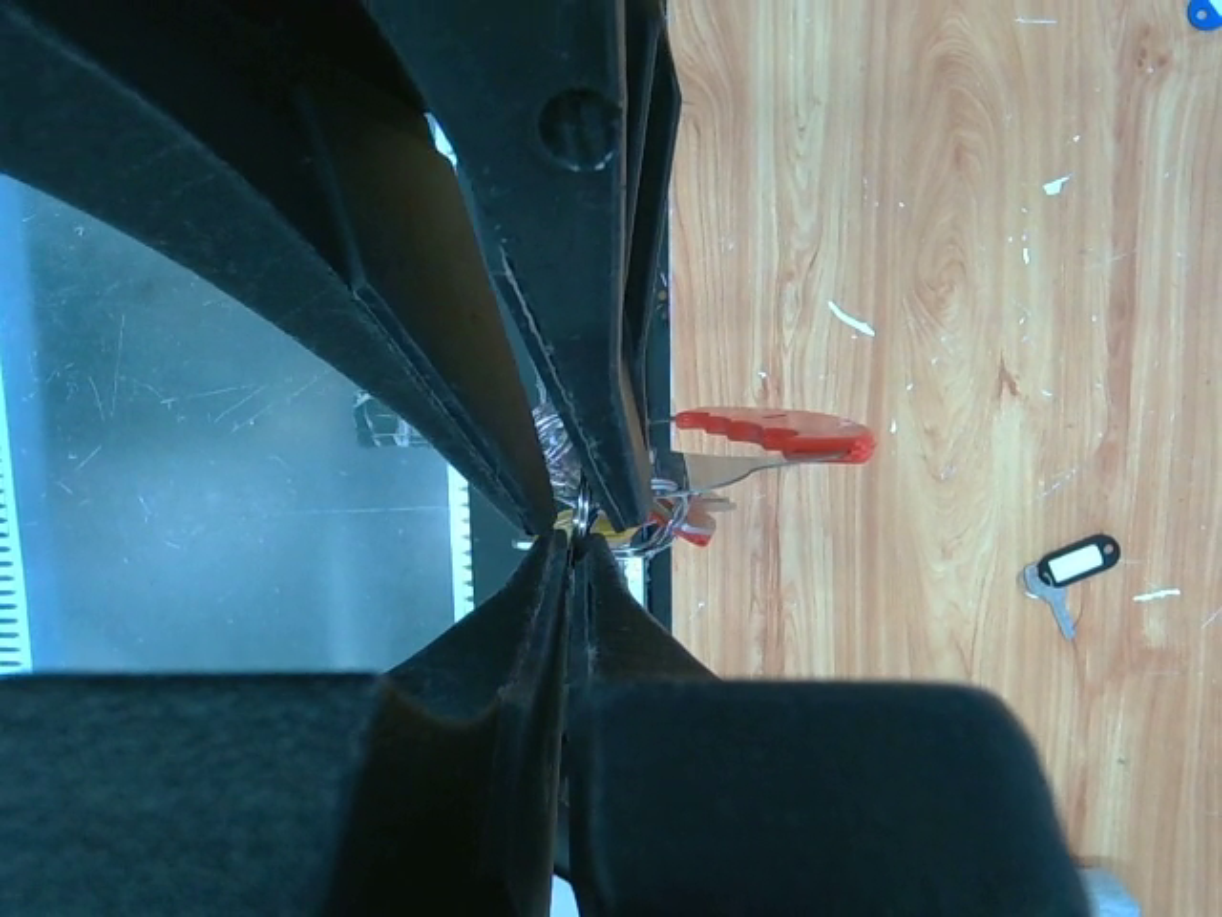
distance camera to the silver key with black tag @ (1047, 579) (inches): 17.7
